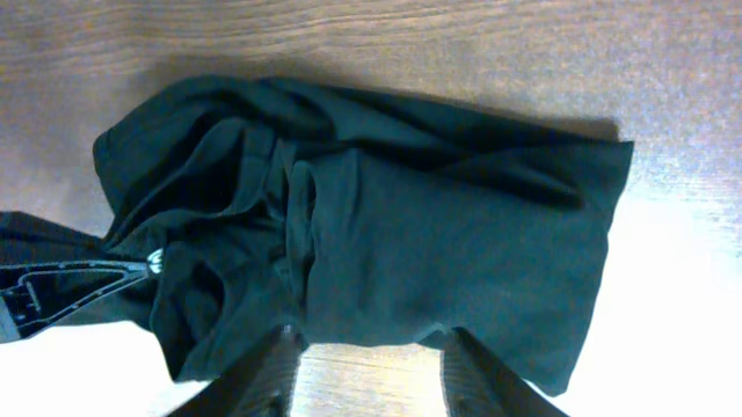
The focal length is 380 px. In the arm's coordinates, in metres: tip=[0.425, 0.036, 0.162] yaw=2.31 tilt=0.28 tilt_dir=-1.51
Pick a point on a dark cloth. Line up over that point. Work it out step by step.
Dark cloth: pixel (369, 218)
Spot straight below the gripper: (420, 209)
Gap right in the picture: about -0.031 m
Gap up in the picture: about -0.009 m
Picture right, in the arm's axes = (cos(yaw), sin(yaw)) = (cos(2.31), sin(2.31)) = (-0.674, 0.739)
Picture up, in the arm's axes = (-sin(yaw), cos(yaw)) = (-0.739, -0.674)
Move = gap right * picture right + gap up * picture up = -0.031 * (-0.674, 0.739) + (-0.009) * (-0.739, -0.674) = (0.028, -0.017) m
Goal = tip + move = (0.425, 0.036) + (0.028, -0.017) = (0.453, 0.019) m
Length of the move = sqrt(0.028^2 + (-0.017)^2) = 0.033 m
Lined up before moving (within 0.02 m)? 0.033 >= 0.02, so no
